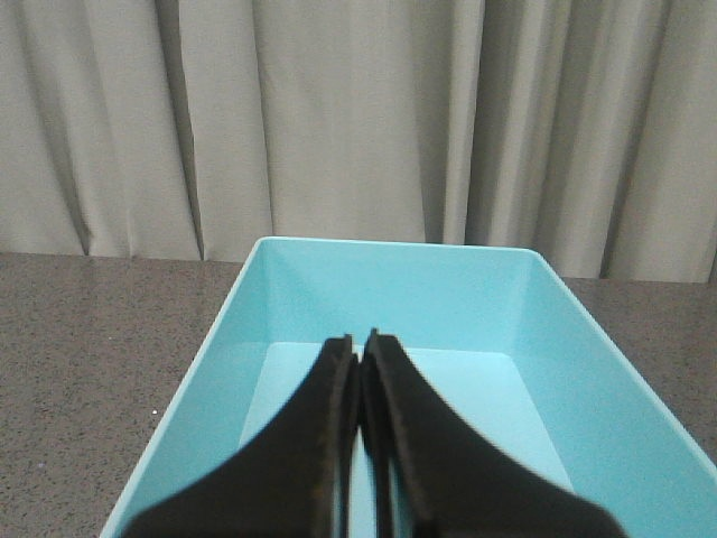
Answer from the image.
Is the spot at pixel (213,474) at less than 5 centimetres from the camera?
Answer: no
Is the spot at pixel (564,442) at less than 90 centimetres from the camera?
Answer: yes
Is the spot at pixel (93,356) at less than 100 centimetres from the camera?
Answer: yes
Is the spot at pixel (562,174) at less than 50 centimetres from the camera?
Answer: no
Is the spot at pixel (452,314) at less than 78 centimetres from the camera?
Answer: yes
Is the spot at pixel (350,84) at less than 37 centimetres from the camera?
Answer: no
